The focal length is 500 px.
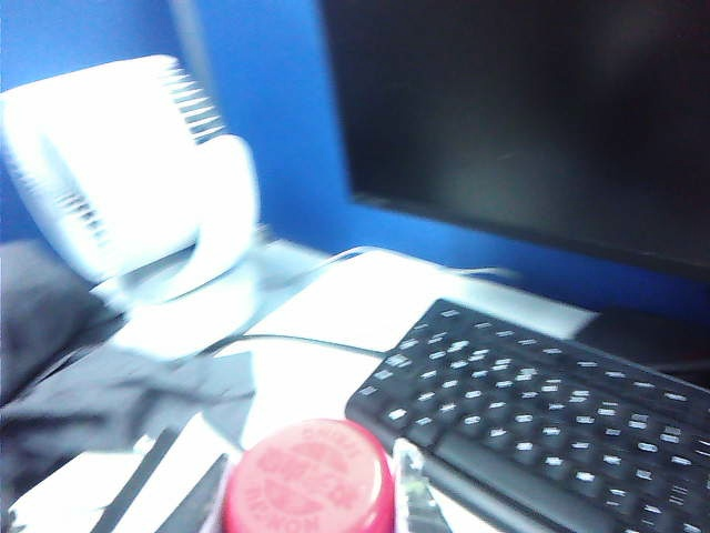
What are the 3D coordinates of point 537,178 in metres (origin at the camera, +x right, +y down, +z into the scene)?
(0.108, -0.053, 0.311)

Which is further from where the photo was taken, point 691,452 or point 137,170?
point 137,170

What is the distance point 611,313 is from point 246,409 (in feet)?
1.08

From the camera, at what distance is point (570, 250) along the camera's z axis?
326mm

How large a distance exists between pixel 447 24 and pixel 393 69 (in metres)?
0.05

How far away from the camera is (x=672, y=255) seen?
28.7cm

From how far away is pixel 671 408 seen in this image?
32.7 centimetres

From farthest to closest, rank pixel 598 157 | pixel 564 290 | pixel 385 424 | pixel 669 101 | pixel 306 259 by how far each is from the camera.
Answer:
pixel 306 259 → pixel 564 290 → pixel 385 424 → pixel 598 157 → pixel 669 101

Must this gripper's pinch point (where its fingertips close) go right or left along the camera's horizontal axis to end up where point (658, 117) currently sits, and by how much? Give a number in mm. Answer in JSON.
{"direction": "right", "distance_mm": 158}

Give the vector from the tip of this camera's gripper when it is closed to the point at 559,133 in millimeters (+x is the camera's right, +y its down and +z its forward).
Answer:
(122, -112, 192)

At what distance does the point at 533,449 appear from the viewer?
0.32m

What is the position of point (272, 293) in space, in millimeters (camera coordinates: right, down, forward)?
(-111, 36, 627)

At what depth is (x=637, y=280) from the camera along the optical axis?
17.59 inches

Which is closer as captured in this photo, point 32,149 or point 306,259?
point 32,149

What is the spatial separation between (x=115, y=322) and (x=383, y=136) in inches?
13.61

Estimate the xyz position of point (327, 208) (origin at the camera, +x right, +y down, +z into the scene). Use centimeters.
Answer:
(-4.5, -7.5, 66.6)

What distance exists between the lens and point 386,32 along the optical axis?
12.52 inches

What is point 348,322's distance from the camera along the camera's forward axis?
49.6 cm

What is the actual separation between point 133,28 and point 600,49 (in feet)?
1.85

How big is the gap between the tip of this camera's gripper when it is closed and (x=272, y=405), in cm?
33.2

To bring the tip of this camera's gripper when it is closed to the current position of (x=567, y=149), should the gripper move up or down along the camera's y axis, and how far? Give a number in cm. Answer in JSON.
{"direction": "up", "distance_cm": 10.3}

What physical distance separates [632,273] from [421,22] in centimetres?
29.2

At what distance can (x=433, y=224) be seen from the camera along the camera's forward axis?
566 mm

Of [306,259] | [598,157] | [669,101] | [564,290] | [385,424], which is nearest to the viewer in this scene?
[669,101]

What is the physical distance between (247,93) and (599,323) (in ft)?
1.63

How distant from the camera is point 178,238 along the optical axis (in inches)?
19.55

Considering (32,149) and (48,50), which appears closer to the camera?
(32,149)
